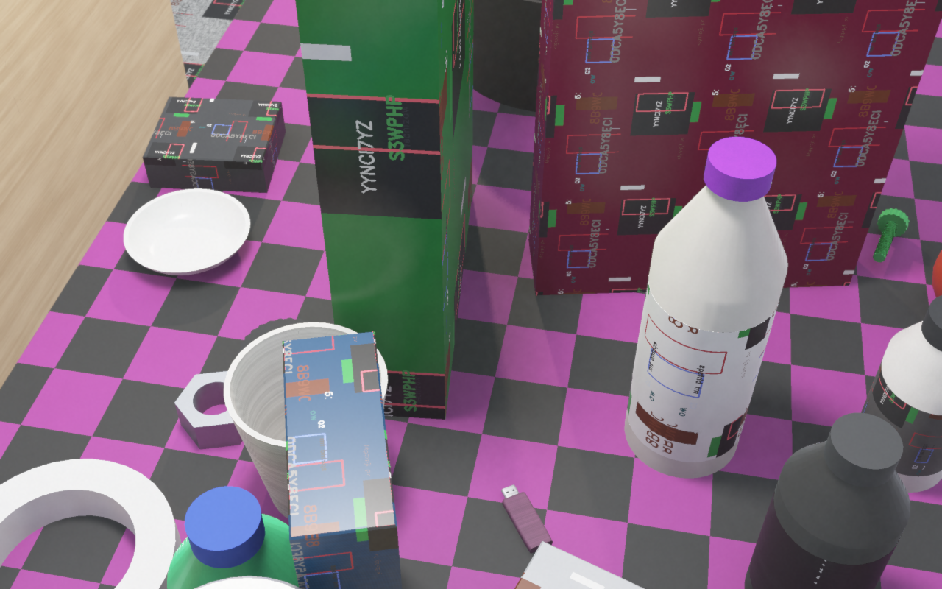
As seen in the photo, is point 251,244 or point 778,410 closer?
point 778,410

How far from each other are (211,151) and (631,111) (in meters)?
0.310

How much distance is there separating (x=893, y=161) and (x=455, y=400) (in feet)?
1.273

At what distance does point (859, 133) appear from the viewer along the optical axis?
2.077ft

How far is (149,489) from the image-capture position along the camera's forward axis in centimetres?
58.1

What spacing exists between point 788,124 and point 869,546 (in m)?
0.249

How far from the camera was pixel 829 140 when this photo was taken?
2.086 ft

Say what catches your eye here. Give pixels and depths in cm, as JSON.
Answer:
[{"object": "nut", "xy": [202, 424], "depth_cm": 61.5}]

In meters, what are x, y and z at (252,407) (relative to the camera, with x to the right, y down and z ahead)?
(-0.113, 0.059, 0.580)

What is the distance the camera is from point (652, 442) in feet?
1.990

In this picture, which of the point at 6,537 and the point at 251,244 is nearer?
the point at 6,537

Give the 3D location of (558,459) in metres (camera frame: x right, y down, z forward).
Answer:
(0.049, 0.092, 0.624)

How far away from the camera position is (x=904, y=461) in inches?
23.35

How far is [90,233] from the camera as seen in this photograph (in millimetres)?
1227

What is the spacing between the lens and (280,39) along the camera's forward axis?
92.2 cm

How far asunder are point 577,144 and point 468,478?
19.6cm

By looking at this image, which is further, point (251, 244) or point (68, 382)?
point (251, 244)

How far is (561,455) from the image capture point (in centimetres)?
62.7
